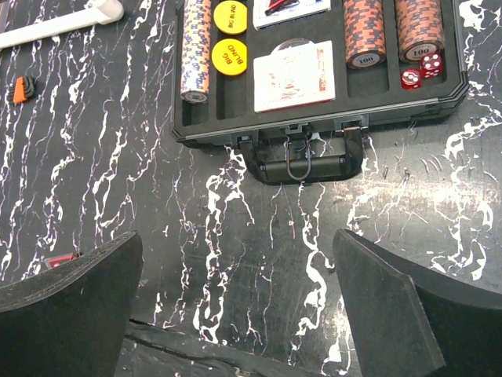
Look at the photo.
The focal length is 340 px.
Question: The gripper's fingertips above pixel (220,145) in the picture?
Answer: Nope.

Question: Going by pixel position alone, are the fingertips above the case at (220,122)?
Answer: Nope.

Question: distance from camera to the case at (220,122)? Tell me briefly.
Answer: I'd say 41.3 centimeters.

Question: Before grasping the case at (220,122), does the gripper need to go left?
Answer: yep

